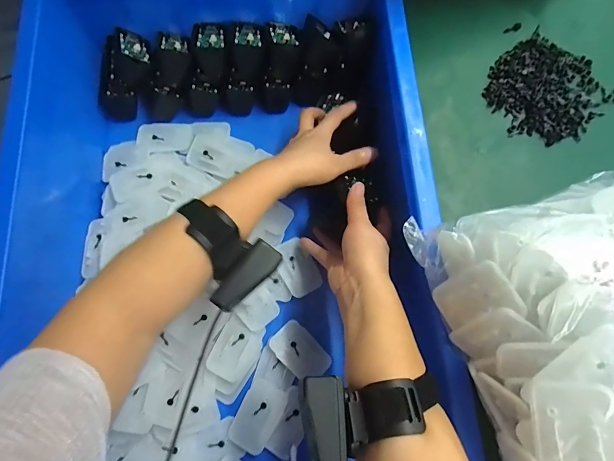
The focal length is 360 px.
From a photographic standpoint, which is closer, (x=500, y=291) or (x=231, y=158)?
(x=500, y=291)

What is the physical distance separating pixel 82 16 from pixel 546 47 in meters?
0.494

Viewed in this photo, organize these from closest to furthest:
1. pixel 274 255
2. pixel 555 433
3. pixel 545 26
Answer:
1. pixel 555 433
2. pixel 274 255
3. pixel 545 26

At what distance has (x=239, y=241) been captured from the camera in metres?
0.335

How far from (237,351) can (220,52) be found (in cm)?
34.8

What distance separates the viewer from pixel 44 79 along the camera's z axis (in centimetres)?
37.1

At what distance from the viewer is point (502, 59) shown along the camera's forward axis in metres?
0.370

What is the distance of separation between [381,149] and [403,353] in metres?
0.236

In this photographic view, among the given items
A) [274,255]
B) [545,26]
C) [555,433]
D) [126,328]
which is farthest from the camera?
[545,26]

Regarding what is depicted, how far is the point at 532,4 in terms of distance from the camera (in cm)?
38.3

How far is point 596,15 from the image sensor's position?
377 millimetres

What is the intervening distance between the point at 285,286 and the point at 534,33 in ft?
1.253

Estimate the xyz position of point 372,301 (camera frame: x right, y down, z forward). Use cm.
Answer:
(5.4, 5.8, 30.0)

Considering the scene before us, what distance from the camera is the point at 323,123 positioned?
40.6cm

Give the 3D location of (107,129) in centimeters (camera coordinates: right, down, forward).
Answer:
(-26.2, -13.3, 48.1)

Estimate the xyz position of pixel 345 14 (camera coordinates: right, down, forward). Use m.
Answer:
(0.047, -0.264, 0.448)

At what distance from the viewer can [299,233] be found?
0.462 meters

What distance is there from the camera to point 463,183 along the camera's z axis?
35.6cm

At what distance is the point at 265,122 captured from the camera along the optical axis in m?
0.502

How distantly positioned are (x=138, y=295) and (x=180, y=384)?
16.2cm

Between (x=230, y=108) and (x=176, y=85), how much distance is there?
0.229 ft

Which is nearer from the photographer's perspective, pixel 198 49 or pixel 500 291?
pixel 500 291

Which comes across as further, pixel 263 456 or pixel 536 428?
pixel 263 456
